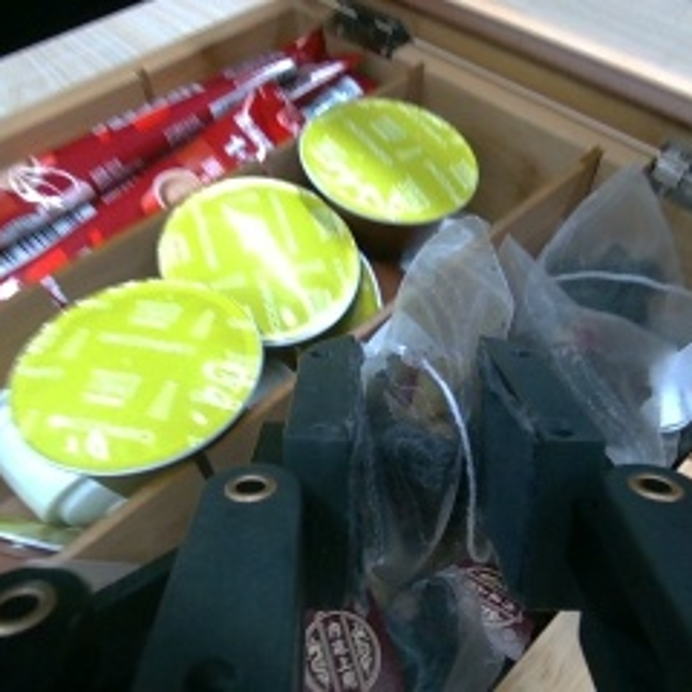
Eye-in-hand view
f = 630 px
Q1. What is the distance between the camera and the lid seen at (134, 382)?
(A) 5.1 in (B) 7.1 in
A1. (A)

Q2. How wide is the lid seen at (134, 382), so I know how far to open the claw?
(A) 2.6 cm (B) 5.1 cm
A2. (B)

